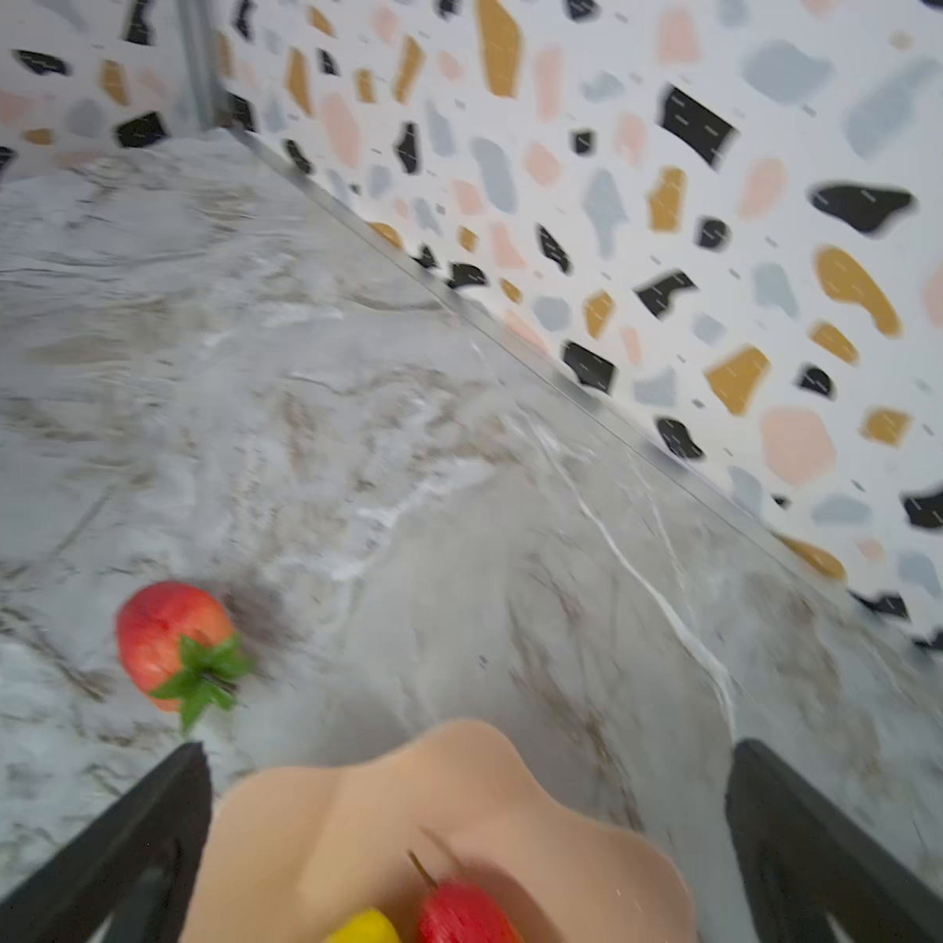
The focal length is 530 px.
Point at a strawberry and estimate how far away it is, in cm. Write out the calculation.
Pixel: (186, 659)
Edges: (145, 587), (211, 703)
Span in the image = sqrt((211 - 145)^2 + (703 - 587)^2) = 133 px
True span ≈ 6.6 cm
Depth = focal length * true span / span in the image = 530 * 6.6 / 133 = 26.3 cm
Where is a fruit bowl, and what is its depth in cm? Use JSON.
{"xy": [312, 839], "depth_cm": 22.6}
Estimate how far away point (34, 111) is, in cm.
51.6
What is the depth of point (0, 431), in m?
0.342
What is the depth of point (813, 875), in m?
0.072
